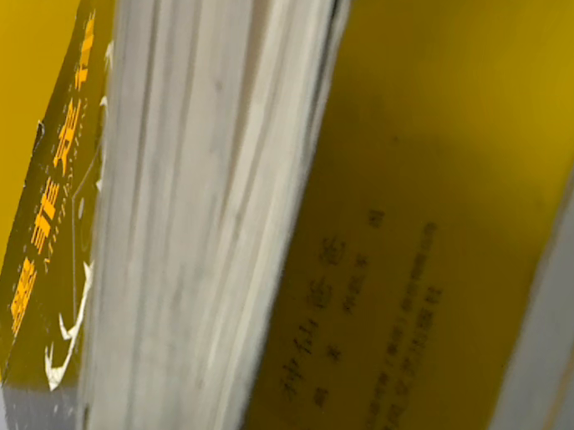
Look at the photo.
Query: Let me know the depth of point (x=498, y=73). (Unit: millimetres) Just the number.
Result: 109
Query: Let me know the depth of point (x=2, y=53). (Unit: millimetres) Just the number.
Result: 226
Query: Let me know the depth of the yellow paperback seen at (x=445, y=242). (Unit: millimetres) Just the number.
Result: 108
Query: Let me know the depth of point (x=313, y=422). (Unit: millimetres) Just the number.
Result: 116
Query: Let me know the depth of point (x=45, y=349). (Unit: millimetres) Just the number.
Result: 152
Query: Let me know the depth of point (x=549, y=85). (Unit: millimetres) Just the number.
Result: 103
